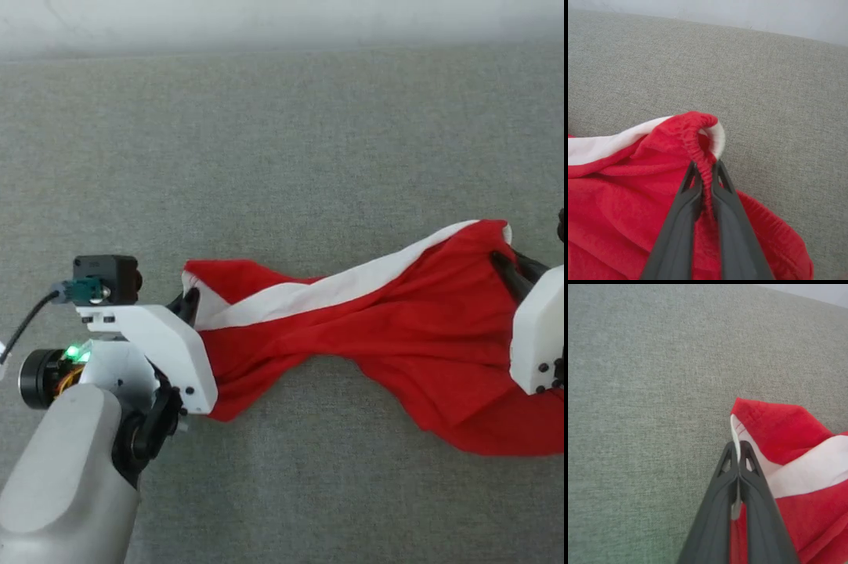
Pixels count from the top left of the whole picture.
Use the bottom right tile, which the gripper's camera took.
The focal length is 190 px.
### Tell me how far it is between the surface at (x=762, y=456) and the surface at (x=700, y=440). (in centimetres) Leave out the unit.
4.2

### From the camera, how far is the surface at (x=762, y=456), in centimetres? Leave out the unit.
12.0

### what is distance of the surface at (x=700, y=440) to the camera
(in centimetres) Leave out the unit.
13.2

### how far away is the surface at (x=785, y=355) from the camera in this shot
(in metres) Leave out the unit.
0.182

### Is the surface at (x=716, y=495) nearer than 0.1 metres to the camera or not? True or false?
true

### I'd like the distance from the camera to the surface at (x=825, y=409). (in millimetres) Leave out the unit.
158

